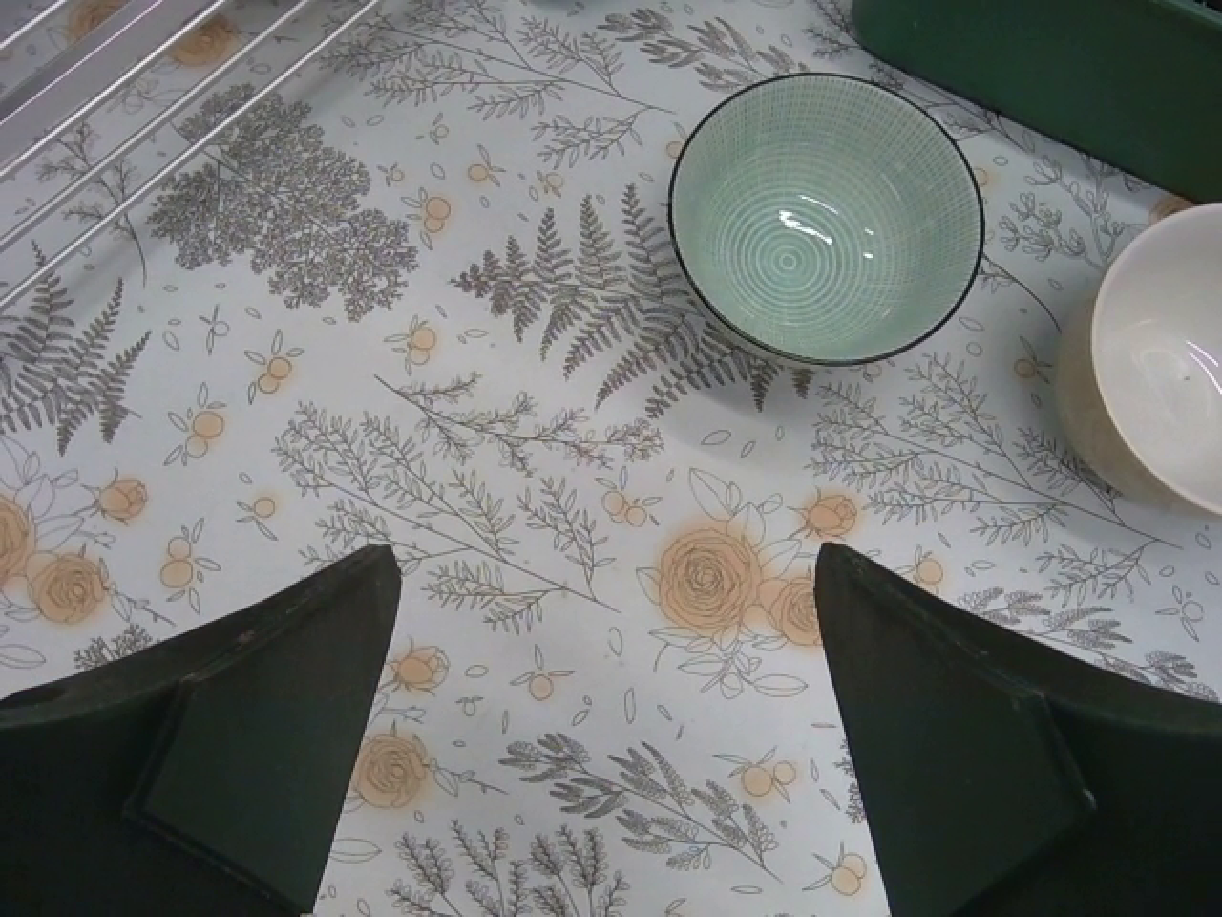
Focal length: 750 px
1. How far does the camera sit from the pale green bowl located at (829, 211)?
30.4 cm.
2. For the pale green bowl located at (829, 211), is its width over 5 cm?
Yes.
